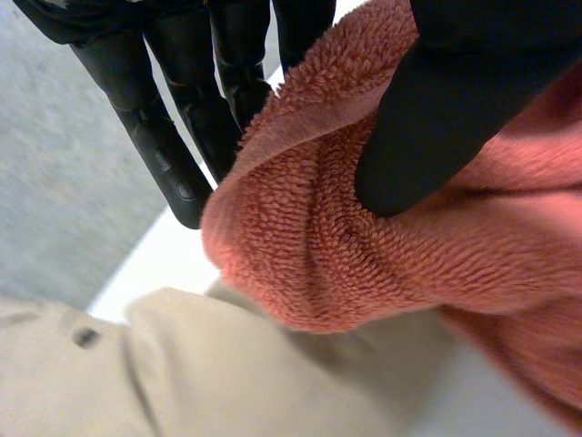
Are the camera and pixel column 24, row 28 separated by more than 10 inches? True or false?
true

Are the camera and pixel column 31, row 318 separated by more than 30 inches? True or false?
false

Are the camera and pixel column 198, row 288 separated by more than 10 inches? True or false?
true

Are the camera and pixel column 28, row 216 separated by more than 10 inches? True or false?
true

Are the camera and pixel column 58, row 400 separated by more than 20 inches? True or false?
false

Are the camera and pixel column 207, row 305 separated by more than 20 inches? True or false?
false

